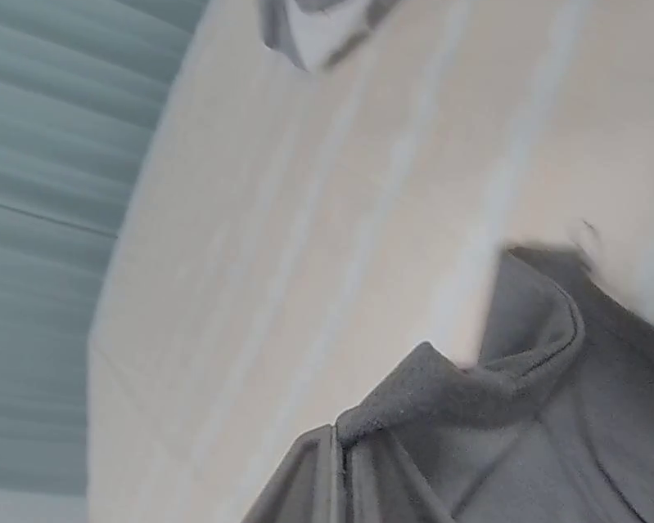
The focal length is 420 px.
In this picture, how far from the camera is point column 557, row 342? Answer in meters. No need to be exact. 0.14 m
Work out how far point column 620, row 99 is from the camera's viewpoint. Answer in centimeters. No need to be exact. 14 cm
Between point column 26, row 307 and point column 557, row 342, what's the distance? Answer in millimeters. 1933 mm
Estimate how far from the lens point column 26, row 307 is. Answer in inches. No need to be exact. 61 in
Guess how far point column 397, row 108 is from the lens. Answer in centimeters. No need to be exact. 25 cm
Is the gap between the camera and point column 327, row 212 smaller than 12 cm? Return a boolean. false
